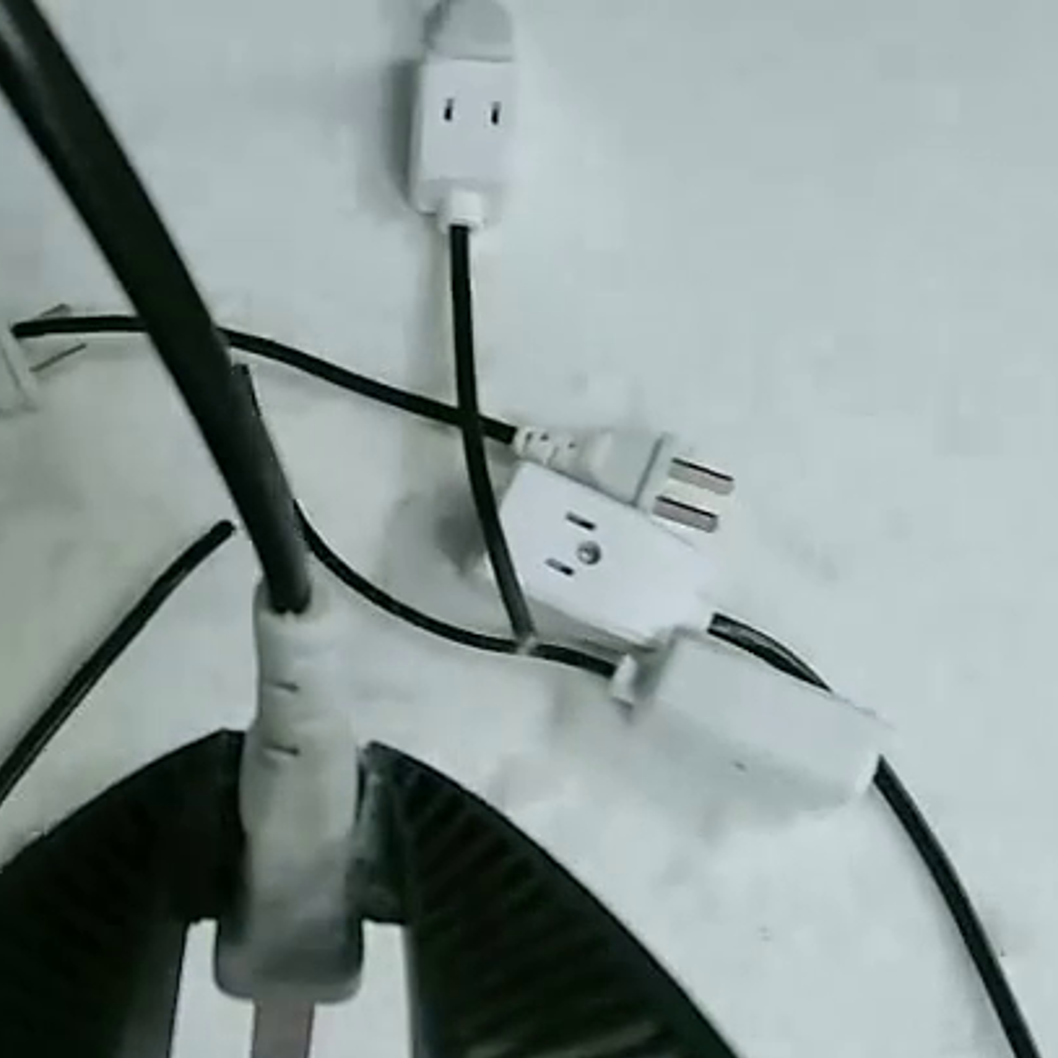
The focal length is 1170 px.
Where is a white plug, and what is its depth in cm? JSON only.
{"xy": [466, 76], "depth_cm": 29.2}
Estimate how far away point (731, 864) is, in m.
0.270
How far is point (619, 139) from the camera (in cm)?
31.2
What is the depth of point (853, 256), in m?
0.304
